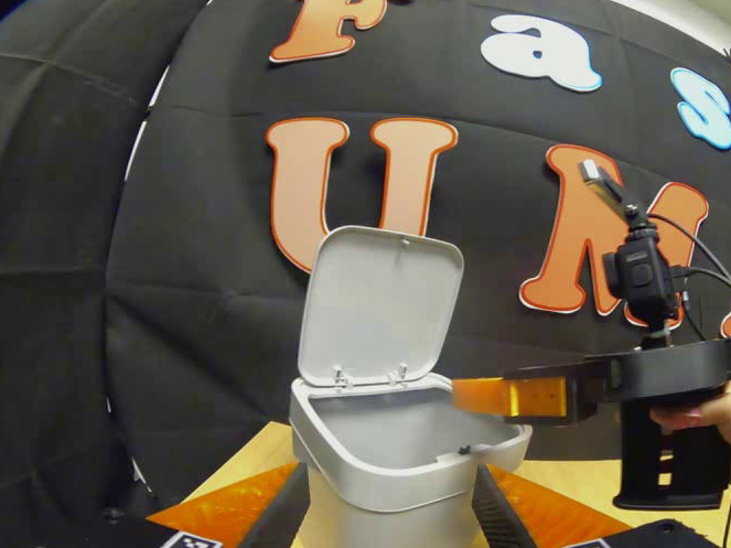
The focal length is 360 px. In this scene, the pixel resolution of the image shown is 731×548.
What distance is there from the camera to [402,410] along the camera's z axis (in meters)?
0.460

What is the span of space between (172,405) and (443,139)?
791 millimetres

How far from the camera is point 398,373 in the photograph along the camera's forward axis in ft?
1.464

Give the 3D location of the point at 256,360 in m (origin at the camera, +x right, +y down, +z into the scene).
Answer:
(-0.223, 0.193, 0.669)

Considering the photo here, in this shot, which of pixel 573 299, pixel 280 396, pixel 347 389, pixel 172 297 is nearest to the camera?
pixel 347 389

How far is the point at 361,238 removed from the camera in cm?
37.2

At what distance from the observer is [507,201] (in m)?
0.515

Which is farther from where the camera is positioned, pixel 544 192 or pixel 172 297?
pixel 172 297

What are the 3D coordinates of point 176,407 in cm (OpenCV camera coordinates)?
(-42.5, 32.2, 65.0)

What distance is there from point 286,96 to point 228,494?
0.675 meters

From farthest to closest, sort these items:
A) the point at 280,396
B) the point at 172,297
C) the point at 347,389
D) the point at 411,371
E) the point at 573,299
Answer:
the point at 280,396
the point at 172,297
the point at 573,299
the point at 411,371
the point at 347,389

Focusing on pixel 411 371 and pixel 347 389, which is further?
pixel 411 371

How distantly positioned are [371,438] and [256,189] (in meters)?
0.509

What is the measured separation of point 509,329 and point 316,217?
0.393 m

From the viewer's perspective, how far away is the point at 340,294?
0.379m

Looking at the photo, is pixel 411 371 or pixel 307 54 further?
pixel 307 54

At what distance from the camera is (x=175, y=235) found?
590 millimetres

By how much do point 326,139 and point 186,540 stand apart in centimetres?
60.8

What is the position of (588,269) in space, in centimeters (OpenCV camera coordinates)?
(36.9, -1.6, 50.5)

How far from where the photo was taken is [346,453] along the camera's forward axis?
0.235 m

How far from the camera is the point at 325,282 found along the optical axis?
36.6cm

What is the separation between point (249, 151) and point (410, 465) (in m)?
0.676

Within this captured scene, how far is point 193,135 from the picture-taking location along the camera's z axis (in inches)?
22.69
